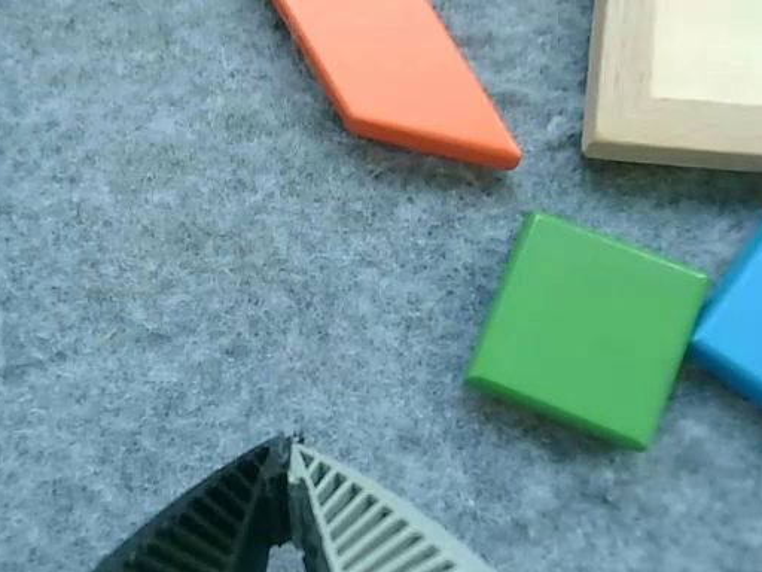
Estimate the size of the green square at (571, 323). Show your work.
True span ≈ 3.4 cm
Endpoints: (499, 295), (678, 365)
Apparent span = sqrt((678 - 499)^2 + (365 - 295)^2) = 192 px
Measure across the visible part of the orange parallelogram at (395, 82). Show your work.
True span ≈ 2.6 cm
Endpoints: (341, 116), (455, 46)
Apparent span = sqrt((455 - 341)^2 + (116 - 46)^2) = 134 px
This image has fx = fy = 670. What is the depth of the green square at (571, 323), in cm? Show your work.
Depth = focal length * true span / apparent span = 670 * 3.4 / 192 = 11.9 cm
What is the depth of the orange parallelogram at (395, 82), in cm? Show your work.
Depth = focal length * true span / apparent span = 670 * 2.6 / 134 = 13.0 cm
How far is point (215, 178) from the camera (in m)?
0.142
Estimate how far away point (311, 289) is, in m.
0.139
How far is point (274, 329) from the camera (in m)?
0.138
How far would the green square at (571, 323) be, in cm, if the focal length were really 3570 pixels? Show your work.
Depth = focal length * true span / apparent span = 3570 * 3.4 / 192 = 63.2 cm
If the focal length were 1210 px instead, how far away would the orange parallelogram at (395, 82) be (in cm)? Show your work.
Depth = focal length * true span / apparent span = 1210 * 2.6 / 134 = 23.5 cm
